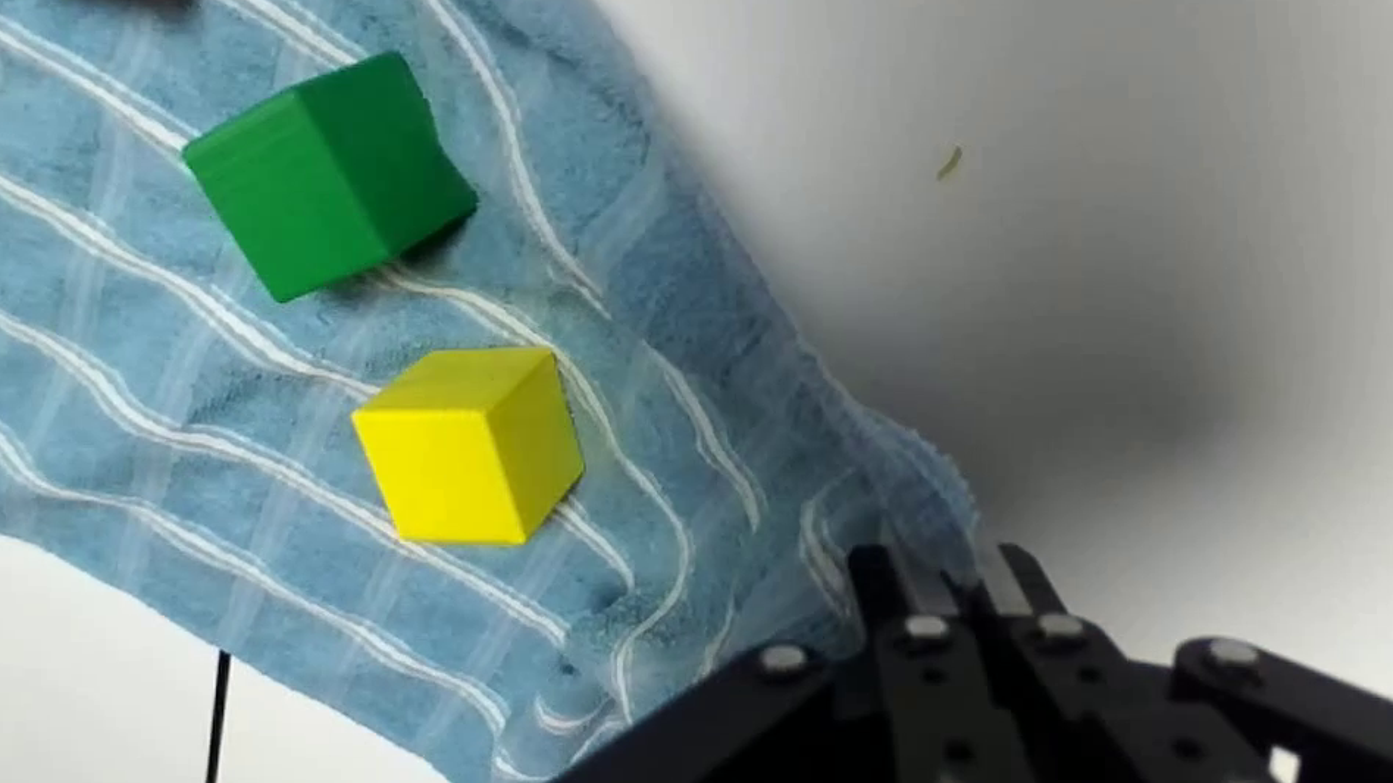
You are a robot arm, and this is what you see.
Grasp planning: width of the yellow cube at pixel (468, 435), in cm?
6.6 cm
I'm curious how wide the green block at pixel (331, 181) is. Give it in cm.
6.7 cm
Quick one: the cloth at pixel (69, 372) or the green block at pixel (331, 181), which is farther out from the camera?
the cloth
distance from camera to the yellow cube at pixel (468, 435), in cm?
31.1 cm
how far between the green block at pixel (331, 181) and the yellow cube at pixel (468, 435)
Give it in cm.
8.2 cm
